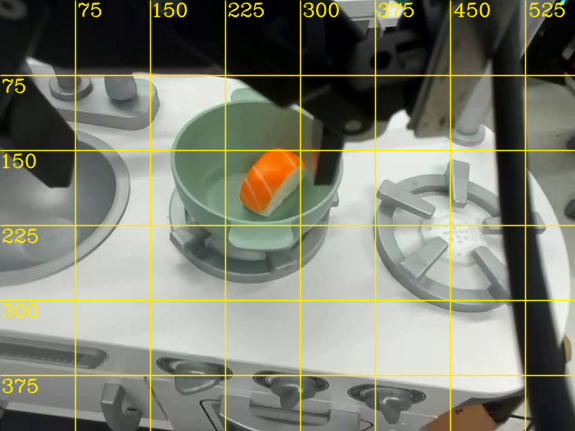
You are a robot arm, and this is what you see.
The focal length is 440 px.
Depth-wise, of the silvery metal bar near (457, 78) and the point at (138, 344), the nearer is the silvery metal bar near (457, 78).
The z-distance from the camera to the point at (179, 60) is 9cm.
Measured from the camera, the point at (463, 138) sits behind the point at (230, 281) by 12cm.
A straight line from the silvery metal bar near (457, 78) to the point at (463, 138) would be 38cm long.
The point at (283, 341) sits 31cm from the camera.
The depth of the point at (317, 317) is 32cm.
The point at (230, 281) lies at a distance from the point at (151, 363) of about 9cm.
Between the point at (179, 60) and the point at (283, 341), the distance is 25cm.
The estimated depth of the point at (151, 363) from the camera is 33cm.
